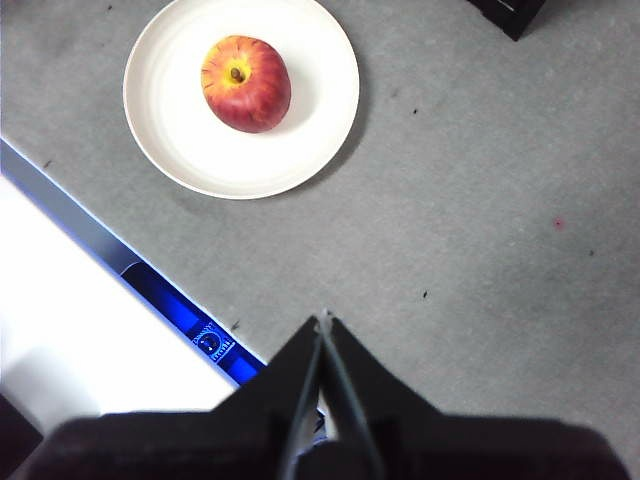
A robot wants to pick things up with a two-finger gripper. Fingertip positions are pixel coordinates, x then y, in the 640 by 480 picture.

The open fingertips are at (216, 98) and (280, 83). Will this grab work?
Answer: No

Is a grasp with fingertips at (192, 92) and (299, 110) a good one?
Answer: Yes

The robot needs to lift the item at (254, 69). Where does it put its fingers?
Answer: [[195, 107], [300, 75]]

